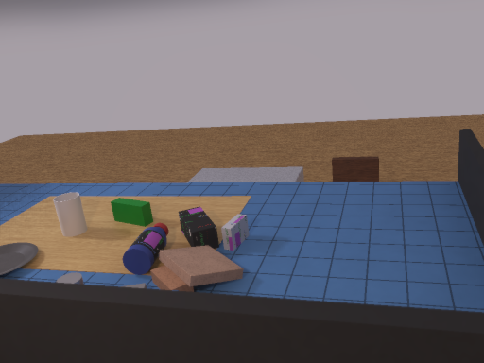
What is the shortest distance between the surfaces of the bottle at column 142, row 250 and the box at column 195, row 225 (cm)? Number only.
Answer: 3
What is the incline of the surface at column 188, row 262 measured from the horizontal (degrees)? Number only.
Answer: 15
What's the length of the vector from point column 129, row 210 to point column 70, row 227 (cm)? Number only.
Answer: 12
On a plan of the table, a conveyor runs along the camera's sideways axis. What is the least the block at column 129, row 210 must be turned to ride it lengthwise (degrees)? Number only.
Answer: 32
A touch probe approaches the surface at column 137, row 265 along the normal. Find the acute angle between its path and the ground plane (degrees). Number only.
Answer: 0
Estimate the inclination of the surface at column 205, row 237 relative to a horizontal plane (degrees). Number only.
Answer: 90
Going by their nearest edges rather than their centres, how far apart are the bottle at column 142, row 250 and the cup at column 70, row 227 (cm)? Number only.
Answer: 18
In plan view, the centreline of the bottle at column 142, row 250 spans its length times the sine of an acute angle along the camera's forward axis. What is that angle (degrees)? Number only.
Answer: 80
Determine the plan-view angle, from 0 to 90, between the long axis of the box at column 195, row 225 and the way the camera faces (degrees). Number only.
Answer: 18
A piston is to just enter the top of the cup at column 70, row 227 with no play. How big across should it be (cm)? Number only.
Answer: 5
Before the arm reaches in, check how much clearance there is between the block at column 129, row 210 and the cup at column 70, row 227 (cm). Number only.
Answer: 6
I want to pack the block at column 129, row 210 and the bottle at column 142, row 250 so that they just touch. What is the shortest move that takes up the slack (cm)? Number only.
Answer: 8
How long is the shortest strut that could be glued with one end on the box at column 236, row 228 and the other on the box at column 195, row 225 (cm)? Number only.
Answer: 1
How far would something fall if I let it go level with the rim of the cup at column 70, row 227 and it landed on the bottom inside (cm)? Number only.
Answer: 7
